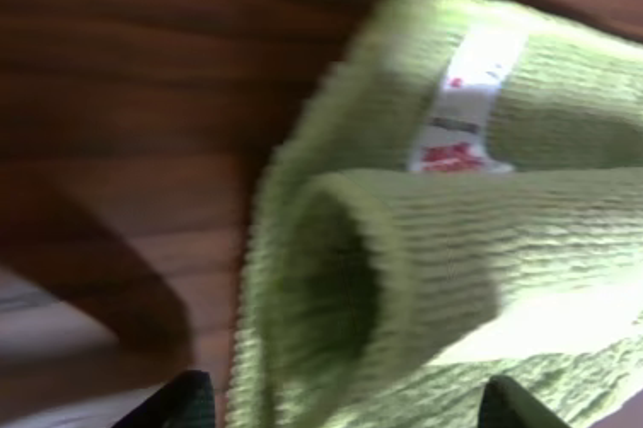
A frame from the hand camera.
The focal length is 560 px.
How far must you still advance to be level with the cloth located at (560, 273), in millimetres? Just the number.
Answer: 22
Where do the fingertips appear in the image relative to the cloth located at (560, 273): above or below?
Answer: below
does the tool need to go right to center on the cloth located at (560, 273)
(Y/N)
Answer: Y
